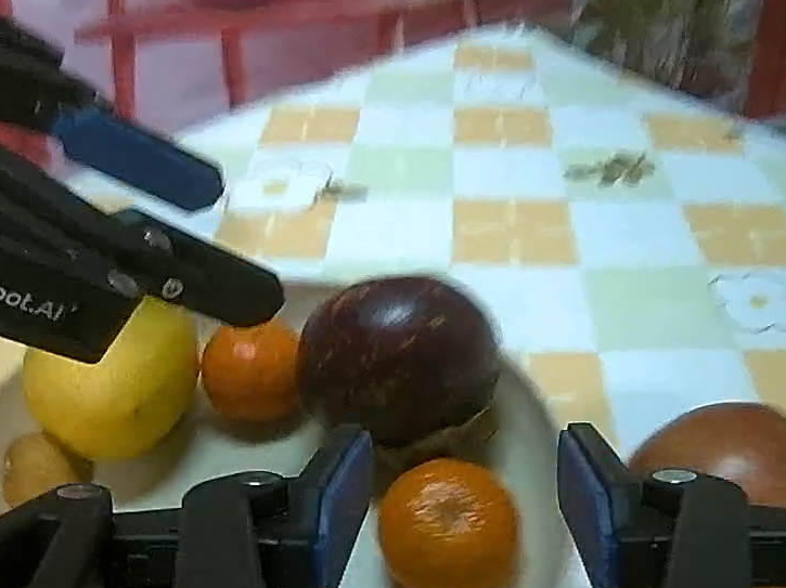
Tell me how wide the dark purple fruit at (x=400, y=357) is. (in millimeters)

58 millimeters.

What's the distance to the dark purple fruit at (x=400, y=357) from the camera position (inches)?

8.4 inches.

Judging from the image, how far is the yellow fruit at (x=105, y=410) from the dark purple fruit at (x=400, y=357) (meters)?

0.090 meters.

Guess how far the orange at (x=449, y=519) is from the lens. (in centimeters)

19.2 centimeters.

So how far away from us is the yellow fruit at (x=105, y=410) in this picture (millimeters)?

217 millimeters.

